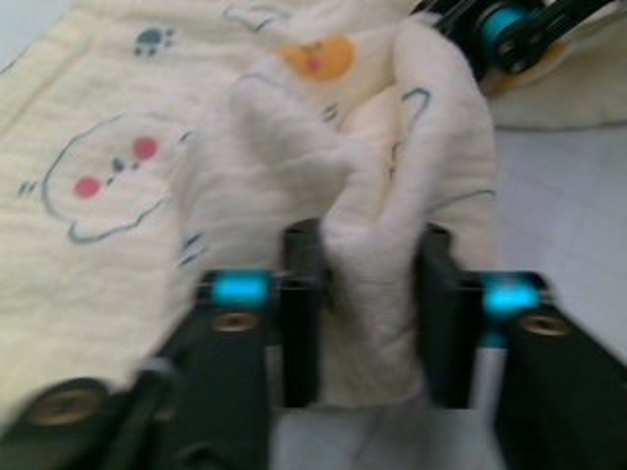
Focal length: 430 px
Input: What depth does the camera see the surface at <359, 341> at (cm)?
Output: About 8.2 cm
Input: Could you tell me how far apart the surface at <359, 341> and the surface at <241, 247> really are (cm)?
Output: About 3.2 cm
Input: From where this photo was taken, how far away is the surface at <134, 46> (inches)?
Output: About 7.2 in
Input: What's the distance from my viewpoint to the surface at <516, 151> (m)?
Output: About 0.142 m
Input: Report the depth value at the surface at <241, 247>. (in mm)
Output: About 92 mm
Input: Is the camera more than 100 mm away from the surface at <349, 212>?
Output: No
